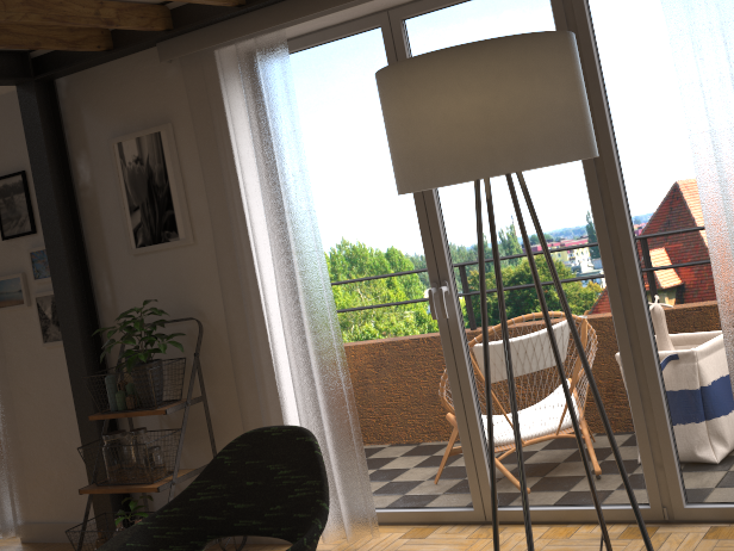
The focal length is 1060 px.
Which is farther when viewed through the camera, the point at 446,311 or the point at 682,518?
the point at 446,311

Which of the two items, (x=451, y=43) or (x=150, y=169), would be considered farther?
(x=150, y=169)

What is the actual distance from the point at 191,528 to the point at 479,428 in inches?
64.7

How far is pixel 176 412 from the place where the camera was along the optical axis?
522 centimetres

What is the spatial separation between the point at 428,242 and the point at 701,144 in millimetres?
1345

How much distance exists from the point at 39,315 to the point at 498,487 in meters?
2.59

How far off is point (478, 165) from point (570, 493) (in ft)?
8.47

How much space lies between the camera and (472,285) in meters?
4.49

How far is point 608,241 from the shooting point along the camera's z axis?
13.5 feet

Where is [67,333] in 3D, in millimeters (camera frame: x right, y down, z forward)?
(-1468, 277, 5306)

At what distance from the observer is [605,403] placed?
13.9 ft

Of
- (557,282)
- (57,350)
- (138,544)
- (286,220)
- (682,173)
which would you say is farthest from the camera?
(57,350)

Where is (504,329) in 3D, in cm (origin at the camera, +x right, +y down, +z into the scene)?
(30, 12, 229)

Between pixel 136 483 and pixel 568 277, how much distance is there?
210cm

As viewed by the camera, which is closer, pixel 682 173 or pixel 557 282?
pixel 557 282

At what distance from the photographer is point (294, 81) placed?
4.82m

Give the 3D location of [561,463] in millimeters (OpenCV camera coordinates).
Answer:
(800, 765, 4394)

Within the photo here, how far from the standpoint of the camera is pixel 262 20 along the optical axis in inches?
176

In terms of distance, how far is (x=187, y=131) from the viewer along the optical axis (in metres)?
4.92

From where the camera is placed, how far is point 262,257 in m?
4.71

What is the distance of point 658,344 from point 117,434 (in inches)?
95.5

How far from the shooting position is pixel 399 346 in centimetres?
474

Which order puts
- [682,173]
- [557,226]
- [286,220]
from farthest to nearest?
[286,220], [557,226], [682,173]
